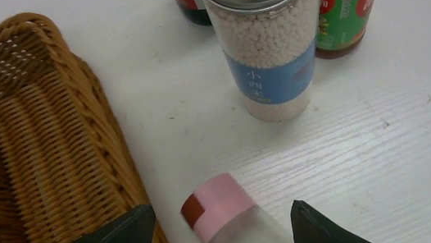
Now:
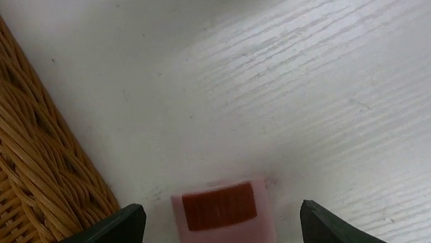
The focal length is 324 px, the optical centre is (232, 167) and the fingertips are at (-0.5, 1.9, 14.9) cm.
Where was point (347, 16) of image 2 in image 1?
[348, 152]
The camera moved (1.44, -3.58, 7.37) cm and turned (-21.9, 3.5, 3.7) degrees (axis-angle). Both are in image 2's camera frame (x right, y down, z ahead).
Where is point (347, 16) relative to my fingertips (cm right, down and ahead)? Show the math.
Same point in image 1: (348, 152)
Lens distortion: small
With the camera's turn undone = (348, 152) rotated by (21.9, -3.5, -3.7) degrees = (331, 13)
Disparity in x = 331 - 347 = -16 px
Pixels from centre = 331 - 232 = 99 px
Depth = (focal length × move right - pixels from centre × move ahead) / disparity = (324 × 1.44 - 99 × 7.37) / (-16) = (466.56 - 729.63) / (-16) = -263.07 / (-16) = 16.4 cm
Right of the camera = (x - centre x) × depth / focal length = (347 - 232) × 16.4 / 324 = 5.8 cm
Down from the camera = (y - centre y) × depth / focal length = (16 - 167) × 16.4 / 324 = -7.6 cm
From the fingertips = (right, down, depth) - fingertips = (5.8, -7.6, 16.4) - (-0.5, 1.9, 14.9) = (6.3, -9.5, 1.5) cm
If I closed now, would that point be between the fingertips? no
